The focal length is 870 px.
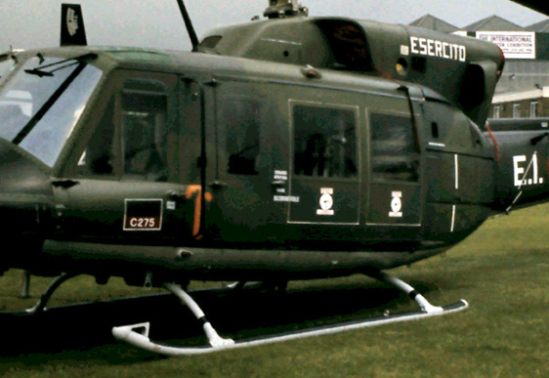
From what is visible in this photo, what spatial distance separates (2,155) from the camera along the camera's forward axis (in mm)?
6406

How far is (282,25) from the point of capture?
8.26 meters

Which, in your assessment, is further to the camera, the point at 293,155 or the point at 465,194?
the point at 465,194

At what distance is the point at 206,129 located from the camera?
7065 millimetres

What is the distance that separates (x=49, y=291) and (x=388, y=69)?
3.85 meters

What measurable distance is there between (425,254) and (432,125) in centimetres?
131

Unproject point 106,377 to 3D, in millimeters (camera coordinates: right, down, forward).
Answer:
(-1162, 1307, 6193)

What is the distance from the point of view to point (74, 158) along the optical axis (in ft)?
21.2

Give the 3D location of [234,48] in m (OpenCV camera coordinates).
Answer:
(-0.38, -1.35, 8.29)

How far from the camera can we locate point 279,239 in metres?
7.52

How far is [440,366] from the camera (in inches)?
250

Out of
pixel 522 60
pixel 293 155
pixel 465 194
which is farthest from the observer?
pixel 522 60

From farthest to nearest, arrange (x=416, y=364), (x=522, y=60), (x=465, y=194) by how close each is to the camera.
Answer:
(x=522, y=60) → (x=465, y=194) → (x=416, y=364)

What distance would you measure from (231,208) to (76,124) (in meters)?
1.44

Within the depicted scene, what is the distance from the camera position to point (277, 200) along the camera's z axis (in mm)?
7439

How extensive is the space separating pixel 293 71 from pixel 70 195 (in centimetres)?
243

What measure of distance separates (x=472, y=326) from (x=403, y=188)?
1470mm

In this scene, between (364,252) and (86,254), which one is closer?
(86,254)

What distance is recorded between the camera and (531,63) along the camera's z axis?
2757 inches

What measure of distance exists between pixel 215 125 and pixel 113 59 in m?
0.99

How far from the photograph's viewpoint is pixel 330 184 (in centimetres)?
778

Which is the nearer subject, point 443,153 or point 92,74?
point 92,74

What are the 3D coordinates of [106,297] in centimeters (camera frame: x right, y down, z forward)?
(-181, 117, 957)
